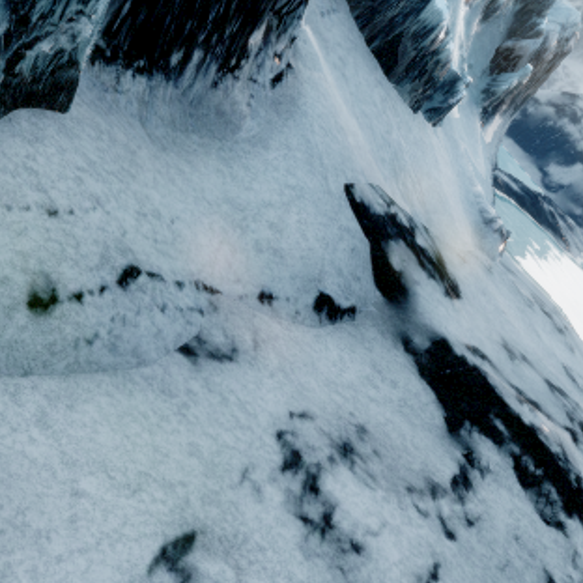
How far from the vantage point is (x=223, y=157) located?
5.68 m

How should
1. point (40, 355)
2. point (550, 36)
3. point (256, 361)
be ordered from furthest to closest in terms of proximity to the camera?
point (550, 36)
point (256, 361)
point (40, 355)

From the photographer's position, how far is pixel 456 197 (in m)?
11.7

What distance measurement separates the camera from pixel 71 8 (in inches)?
141

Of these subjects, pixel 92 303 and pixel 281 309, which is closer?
pixel 92 303

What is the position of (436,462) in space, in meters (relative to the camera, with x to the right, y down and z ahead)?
(1.31, 1.51, 5.33)

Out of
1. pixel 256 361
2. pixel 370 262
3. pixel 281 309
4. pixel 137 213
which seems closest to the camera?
pixel 137 213

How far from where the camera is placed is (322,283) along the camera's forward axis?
19.4 ft

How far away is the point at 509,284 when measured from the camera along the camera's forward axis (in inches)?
457

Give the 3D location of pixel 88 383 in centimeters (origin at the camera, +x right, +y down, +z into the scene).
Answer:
(-114, 51, 363)

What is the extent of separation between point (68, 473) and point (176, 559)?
0.71 m

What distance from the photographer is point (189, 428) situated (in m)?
3.87

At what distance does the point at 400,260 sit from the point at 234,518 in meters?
4.44

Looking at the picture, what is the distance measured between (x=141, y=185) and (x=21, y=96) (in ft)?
3.61

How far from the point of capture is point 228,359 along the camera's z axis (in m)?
4.48

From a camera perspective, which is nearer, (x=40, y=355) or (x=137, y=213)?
(x=40, y=355)

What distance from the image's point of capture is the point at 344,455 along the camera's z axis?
15.1ft

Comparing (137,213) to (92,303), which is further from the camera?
(137,213)

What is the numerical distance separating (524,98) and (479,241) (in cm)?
960

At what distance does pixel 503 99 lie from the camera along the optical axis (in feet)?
54.5

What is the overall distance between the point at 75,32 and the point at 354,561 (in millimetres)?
3705

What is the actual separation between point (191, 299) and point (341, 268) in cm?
220

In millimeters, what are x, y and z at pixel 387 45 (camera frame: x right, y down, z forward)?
(1632, -4153, 9679)
